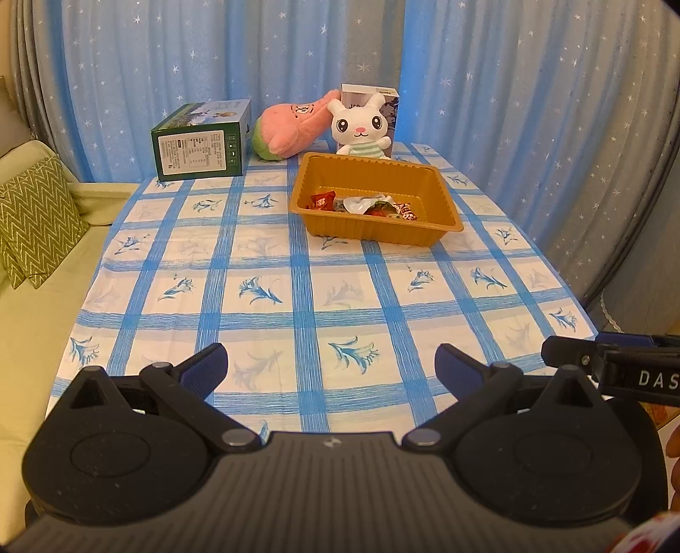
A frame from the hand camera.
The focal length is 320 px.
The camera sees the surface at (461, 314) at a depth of 41 centimeters.
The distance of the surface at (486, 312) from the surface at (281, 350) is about 29 centimeters.
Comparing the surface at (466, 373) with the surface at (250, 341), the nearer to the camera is the surface at (466, 373).
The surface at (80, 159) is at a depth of 102 centimeters.
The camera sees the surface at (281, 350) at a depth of 36 centimeters.
